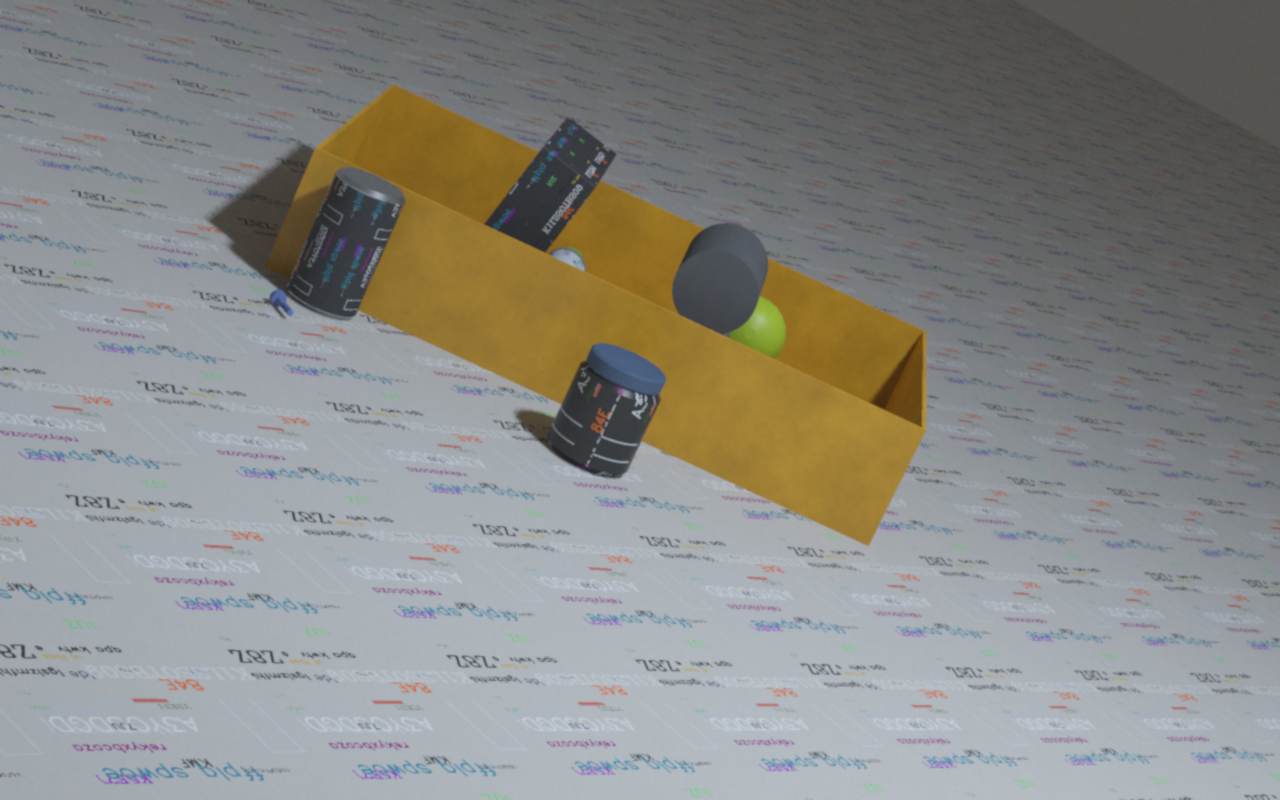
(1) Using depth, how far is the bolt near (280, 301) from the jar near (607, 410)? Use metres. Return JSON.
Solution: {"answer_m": 0.30}
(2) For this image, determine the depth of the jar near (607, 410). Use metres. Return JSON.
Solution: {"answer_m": 2.54}
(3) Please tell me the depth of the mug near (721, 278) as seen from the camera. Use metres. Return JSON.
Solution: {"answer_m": 2.71}
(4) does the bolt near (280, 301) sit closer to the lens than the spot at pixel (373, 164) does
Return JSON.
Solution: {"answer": true}
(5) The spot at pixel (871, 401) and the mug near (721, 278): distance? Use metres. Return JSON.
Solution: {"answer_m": 0.43}
